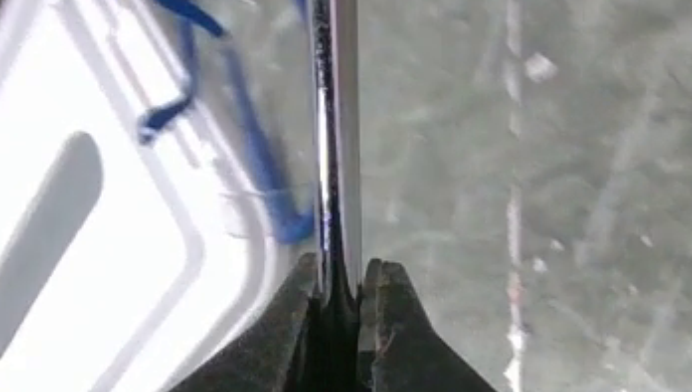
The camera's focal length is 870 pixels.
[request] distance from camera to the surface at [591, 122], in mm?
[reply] 247 mm
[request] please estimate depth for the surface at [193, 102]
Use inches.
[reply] 13.8 in
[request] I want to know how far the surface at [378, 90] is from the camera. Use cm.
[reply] 30.0 cm
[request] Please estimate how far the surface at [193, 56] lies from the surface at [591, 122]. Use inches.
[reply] 7.0 in
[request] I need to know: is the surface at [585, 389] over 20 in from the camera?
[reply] no
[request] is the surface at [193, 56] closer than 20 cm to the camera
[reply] no
